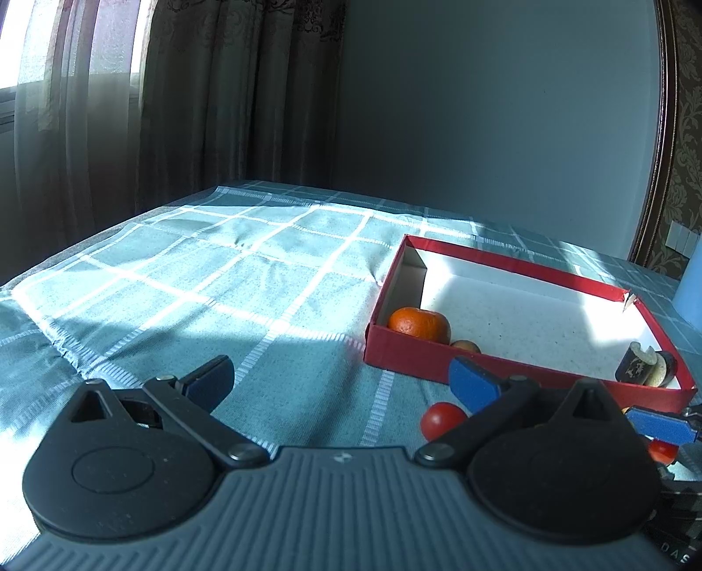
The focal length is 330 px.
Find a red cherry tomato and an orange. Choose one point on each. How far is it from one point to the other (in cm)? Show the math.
Red cherry tomato: at (442, 417), depth ~ 15.8 cm
Orange: at (422, 324), depth ~ 20.9 cm
Offset in the image plane ~ 4.4 cm
Depth offset = 20.9 - 15.8 = 5.1 cm
Total distance = sqrt(offset in the image plane**2 + depth offset**2) = sqrt(4.4**2 + 5.1**2) = 6.7 cm
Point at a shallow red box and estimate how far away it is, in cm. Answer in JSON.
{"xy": [556, 328], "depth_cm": 27.7}
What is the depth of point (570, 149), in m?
0.856
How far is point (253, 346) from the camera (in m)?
0.221
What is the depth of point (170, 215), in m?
0.443
